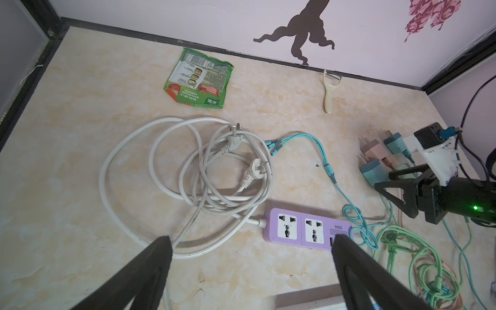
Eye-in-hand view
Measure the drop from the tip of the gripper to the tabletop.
~0.210 meters
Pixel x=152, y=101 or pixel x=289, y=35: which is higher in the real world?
pixel x=289, y=35
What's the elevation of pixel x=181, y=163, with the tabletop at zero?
~0.000 meters
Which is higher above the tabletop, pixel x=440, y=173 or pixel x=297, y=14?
pixel x=440, y=173
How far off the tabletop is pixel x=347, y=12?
~0.130 meters
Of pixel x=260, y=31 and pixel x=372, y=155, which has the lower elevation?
pixel x=372, y=155
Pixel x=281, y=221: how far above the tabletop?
~0.030 meters
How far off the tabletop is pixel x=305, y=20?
~0.091 meters
